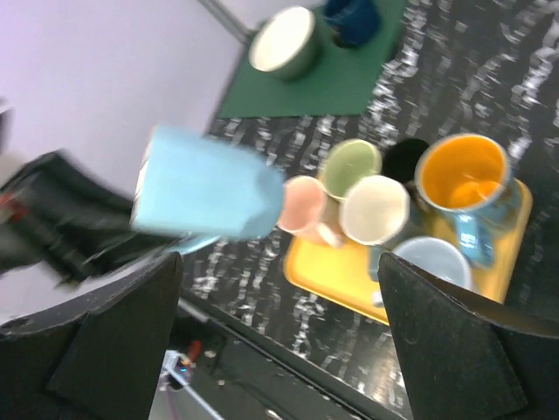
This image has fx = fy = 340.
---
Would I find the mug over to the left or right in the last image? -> right
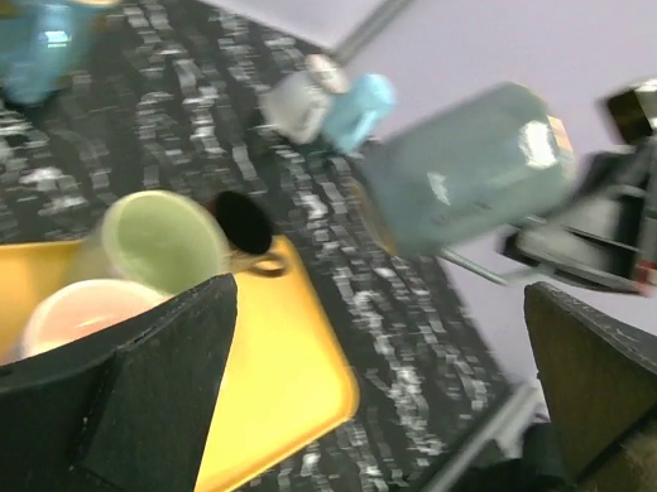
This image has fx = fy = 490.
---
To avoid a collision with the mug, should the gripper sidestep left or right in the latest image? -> right
